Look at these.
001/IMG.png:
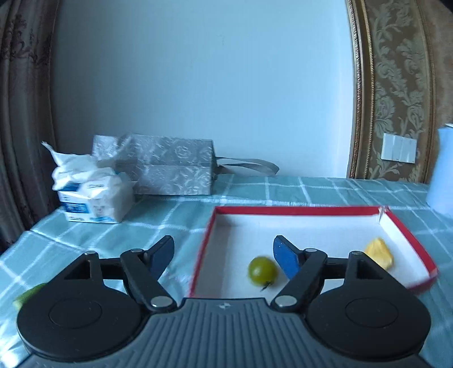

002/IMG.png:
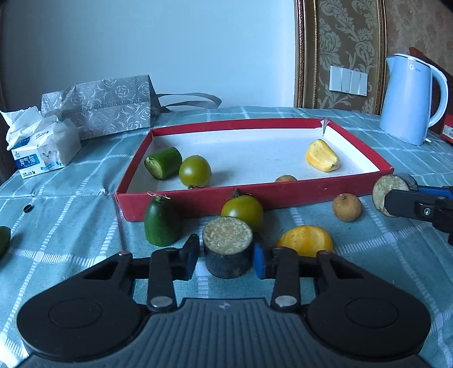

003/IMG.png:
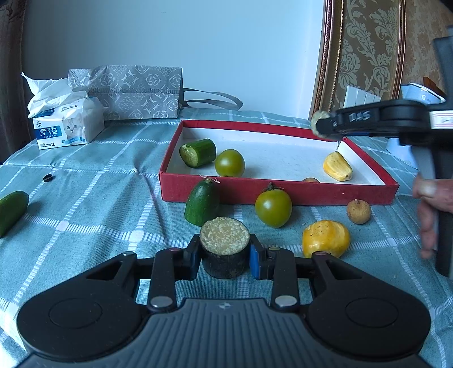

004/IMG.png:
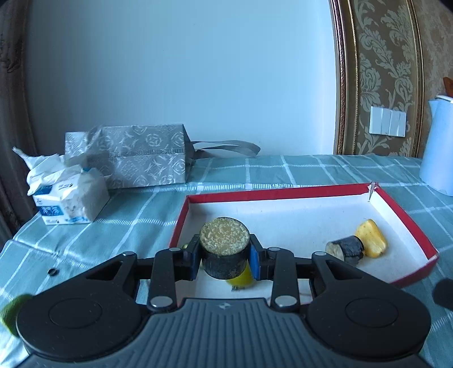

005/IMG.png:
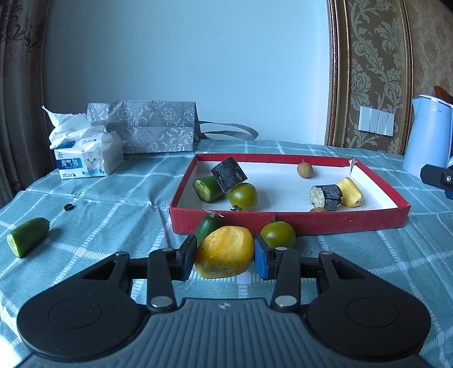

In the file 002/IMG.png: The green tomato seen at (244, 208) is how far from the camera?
approx. 6.5 inches
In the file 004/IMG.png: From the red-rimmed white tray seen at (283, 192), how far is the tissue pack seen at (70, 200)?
approx. 13.7 inches
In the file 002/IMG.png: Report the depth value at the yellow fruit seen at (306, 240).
approx. 5.6 inches
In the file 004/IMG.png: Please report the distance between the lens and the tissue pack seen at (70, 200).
approx. 11.3 inches
